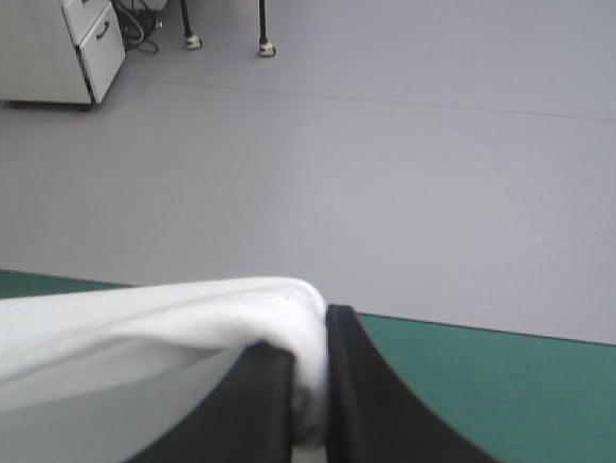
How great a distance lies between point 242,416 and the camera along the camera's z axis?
7.6cm

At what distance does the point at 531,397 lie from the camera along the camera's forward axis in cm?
45.9

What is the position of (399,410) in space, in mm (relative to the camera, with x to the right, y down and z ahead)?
(13, 26, 79)

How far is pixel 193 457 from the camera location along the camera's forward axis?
0.065 metres

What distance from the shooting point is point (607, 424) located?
445 millimetres

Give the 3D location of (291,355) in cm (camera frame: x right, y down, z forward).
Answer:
(-0.3, 2.3, 9.7)

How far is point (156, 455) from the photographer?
0.216 feet

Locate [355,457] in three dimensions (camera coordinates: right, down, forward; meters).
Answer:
(0.006, 0.027, 0.066)

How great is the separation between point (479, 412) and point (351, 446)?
1.387 feet

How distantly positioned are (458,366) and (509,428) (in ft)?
0.204

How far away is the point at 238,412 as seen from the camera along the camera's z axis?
7.7cm

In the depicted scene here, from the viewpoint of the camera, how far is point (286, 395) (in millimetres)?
84

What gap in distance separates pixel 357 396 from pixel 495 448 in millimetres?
393

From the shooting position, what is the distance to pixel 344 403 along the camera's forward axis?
0.081 m

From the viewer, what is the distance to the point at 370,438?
0.071m

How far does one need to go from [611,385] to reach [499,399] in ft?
0.338

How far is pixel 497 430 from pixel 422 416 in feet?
1.343
